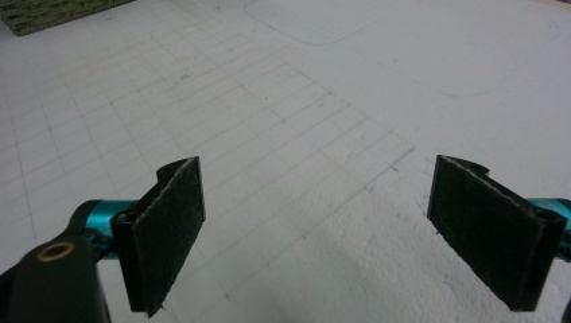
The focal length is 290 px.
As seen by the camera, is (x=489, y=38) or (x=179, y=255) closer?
(x=179, y=255)

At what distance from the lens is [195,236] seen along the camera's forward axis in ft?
0.315

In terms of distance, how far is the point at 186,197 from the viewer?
90 millimetres

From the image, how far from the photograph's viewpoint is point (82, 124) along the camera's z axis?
0.232 meters

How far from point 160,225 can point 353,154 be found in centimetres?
14.1

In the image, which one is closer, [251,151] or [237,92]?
[251,151]

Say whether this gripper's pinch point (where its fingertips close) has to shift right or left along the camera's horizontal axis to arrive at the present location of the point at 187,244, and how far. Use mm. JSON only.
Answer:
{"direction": "left", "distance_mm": 39}

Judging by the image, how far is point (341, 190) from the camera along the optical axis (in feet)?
0.570

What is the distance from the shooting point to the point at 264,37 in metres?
0.300

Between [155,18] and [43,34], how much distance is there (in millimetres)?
130

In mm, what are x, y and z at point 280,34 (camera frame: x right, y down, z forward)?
(-4, -131, 301)

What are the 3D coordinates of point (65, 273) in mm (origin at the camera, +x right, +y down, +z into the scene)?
(-39, 20, 51)

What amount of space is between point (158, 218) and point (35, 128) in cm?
23.7

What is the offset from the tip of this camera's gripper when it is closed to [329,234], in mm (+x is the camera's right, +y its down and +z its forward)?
(15, 33, 44)

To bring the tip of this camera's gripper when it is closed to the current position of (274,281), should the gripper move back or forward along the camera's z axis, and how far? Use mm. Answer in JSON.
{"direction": "forward", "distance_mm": 30}

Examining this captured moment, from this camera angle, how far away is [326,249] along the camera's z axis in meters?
0.151

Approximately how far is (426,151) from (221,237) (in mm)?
137

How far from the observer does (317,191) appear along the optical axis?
17.5 centimetres

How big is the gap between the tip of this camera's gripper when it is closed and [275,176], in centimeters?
7.3

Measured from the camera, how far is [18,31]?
338 millimetres

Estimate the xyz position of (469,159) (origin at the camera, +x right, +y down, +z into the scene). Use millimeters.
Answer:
(115, -1, 181)

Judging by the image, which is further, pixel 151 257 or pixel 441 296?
pixel 441 296

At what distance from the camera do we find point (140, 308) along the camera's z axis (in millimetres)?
67

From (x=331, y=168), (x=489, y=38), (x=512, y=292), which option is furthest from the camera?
(x=489, y=38)

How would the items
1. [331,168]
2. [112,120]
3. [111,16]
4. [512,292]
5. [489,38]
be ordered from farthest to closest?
[111,16]
[489,38]
[112,120]
[331,168]
[512,292]

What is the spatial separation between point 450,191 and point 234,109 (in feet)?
0.568

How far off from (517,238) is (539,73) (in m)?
0.238
